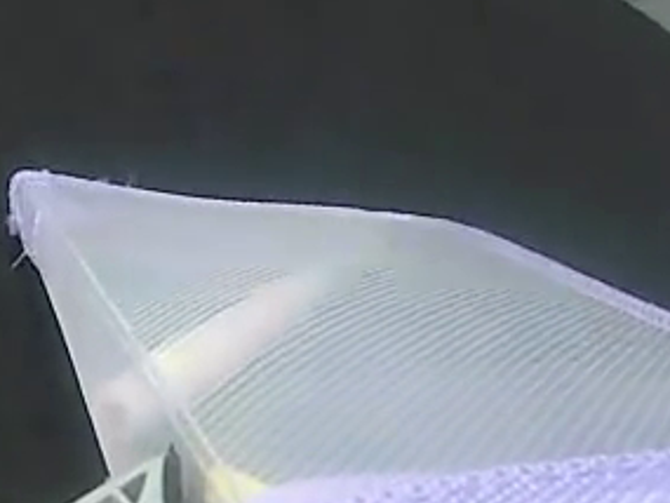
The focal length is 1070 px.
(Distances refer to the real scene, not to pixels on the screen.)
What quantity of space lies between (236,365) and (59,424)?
0.335 feet

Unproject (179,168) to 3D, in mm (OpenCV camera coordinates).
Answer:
(-45, -24, 310)

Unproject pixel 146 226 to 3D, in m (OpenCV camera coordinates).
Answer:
(-0.044, -0.006, 0.251)

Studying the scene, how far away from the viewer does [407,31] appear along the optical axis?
35.9 centimetres

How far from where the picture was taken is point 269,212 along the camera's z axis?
0.974 ft

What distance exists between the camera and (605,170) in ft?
1.186

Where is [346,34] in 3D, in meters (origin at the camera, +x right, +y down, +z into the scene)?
(0.004, -0.070, 0.351)

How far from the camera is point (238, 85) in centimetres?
32.8

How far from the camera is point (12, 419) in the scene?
262 millimetres

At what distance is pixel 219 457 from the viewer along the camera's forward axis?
0.441 feet

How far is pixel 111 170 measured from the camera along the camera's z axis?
0.302 meters

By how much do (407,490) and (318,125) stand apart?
0.231 metres

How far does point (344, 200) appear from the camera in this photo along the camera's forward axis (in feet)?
1.059

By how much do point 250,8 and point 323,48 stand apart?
0.086 ft

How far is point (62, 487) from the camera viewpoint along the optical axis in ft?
0.847

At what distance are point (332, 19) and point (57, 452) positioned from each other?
0.168 metres
